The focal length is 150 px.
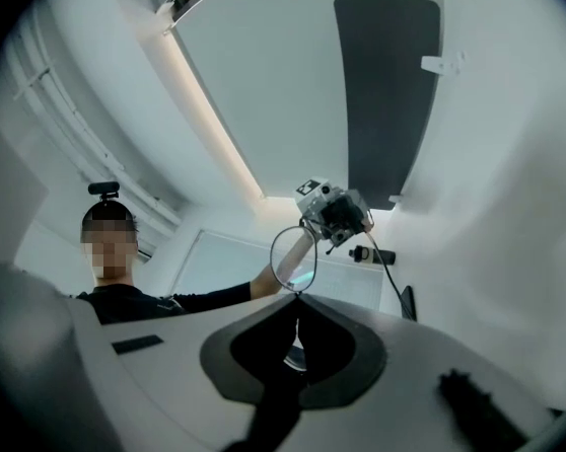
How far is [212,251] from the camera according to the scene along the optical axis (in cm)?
133.0

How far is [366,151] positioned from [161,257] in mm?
2041

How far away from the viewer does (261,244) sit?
46.68 inches

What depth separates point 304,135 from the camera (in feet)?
2.232

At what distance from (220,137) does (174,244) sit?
1.269m

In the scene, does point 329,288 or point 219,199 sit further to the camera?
point 219,199

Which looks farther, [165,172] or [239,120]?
[165,172]

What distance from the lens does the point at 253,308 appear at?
0.086 metres

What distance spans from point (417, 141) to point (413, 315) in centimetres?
53.2

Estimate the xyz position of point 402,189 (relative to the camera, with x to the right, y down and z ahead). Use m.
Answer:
(0.499, -0.155, 0.521)

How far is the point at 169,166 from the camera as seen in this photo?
1102 mm

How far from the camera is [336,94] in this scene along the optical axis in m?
0.457

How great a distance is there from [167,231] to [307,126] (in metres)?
1.734

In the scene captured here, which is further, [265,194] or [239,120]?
[265,194]

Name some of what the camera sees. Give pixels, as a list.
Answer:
- glasses (293,258)

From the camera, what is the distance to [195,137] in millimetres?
719

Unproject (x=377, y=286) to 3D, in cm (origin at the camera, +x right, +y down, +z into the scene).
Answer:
(54.6, 36.3, 76.6)

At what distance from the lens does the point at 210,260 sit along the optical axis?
4.252 ft
